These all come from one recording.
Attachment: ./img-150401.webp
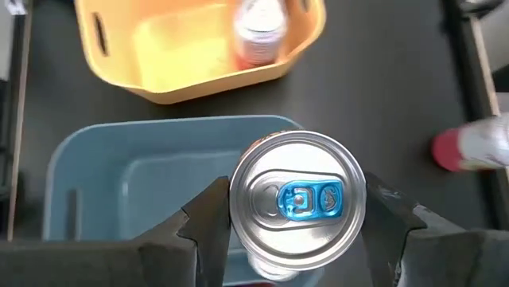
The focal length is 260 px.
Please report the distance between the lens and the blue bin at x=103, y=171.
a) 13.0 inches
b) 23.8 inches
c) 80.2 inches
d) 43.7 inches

a)

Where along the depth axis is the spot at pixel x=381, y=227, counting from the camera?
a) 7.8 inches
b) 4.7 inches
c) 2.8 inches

c)

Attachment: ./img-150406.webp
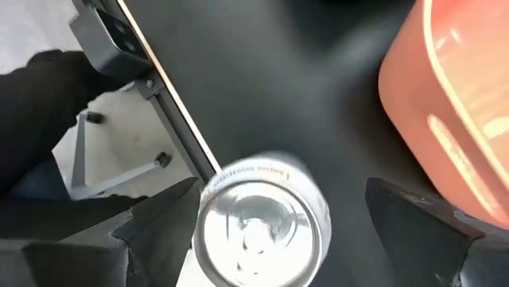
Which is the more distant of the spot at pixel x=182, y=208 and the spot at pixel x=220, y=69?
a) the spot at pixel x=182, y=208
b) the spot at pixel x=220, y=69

b)

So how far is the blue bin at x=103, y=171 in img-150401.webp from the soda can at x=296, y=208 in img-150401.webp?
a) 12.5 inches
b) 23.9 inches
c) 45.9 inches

a)

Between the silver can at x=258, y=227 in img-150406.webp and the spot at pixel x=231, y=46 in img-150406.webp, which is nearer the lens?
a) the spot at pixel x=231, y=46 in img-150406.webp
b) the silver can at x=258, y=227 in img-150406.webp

b)

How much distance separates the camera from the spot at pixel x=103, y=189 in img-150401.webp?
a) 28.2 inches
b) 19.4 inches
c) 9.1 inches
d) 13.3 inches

d)

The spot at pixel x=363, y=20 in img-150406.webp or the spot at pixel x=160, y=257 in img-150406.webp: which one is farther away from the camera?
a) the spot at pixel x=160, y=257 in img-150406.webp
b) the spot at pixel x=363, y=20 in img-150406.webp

b)

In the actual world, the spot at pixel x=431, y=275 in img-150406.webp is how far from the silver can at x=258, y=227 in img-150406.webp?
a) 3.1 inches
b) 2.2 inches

b)

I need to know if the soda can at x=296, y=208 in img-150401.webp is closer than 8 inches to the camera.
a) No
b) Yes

b)

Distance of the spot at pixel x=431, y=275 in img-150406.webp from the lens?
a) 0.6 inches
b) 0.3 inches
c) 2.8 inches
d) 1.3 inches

c)

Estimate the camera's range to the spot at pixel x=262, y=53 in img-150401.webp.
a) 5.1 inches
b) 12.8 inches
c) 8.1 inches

b)

